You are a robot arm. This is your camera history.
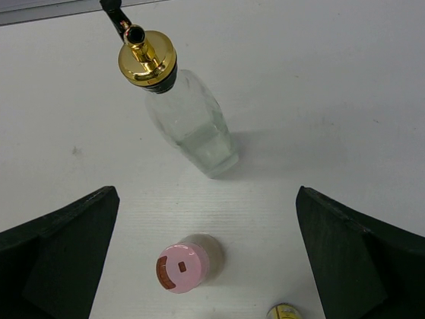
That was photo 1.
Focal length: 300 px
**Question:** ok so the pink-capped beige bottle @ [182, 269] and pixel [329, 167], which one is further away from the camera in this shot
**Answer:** pixel [329, 167]

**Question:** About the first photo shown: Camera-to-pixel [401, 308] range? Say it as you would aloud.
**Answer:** seven centimetres

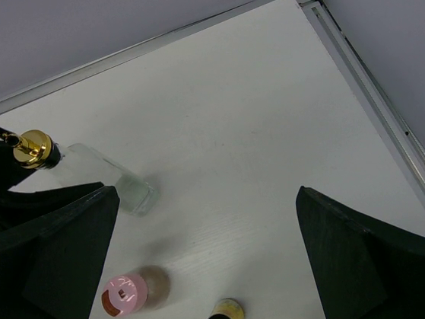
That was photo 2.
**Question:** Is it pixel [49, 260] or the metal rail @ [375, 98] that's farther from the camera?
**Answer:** the metal rail @ [375, 98]

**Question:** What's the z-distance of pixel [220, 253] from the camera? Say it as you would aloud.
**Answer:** forty-six centimetres

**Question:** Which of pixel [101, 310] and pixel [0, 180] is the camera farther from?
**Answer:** pixel [101, 310]

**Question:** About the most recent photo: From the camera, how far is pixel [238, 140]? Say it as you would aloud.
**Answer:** fifty-one centimetres

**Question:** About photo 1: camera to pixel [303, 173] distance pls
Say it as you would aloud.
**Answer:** forty centimetres

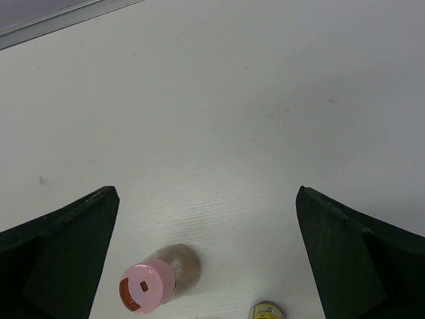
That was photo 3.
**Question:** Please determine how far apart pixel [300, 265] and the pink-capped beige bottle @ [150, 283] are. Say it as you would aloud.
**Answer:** eighteen centimetres

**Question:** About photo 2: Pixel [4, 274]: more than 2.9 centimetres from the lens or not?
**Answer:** yes

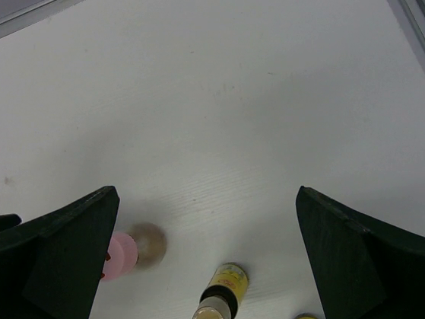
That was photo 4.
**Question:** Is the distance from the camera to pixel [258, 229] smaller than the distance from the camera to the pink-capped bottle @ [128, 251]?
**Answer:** no

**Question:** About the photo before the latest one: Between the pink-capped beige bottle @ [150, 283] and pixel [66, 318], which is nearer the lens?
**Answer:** pixel [66, 318]

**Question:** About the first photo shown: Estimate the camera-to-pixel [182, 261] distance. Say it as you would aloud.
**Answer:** thirty centimetres

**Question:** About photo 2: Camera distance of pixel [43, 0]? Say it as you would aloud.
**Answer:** forty-five centimetres

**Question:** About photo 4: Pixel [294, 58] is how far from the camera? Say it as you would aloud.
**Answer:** forty-one centimetres

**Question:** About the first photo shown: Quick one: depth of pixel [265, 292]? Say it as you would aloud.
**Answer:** thirty-eight centimetres

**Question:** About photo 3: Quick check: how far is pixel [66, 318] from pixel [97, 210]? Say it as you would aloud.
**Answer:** four centimetres

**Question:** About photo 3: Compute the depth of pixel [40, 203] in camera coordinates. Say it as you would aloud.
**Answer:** forty-five centimetres

